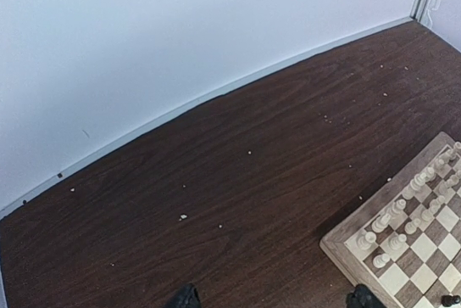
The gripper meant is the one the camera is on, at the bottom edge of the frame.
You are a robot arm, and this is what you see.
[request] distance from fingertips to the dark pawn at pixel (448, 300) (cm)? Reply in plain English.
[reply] roughly 31.2 centimetres
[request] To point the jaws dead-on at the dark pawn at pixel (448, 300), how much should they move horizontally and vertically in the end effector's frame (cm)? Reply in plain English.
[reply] You'd move 21.7 centimetres right and 19.4 centimetres down.
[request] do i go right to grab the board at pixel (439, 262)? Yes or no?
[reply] yes
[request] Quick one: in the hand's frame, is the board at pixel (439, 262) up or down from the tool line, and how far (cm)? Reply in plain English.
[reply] Move 17.2 centimetres down.
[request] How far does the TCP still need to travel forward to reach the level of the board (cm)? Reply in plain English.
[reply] 16.2 centimetres from the fingertips.
